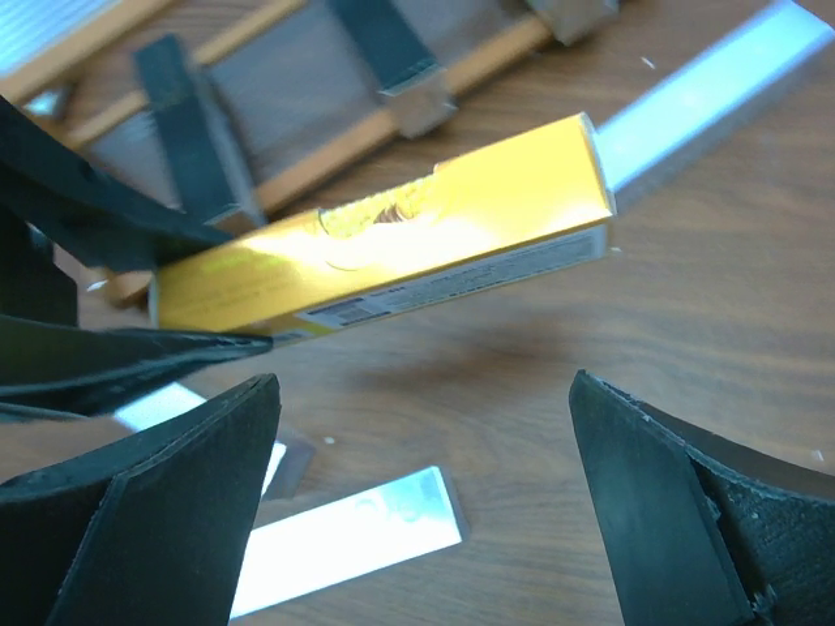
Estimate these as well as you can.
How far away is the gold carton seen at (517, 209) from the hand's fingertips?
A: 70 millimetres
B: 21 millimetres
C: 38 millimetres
A
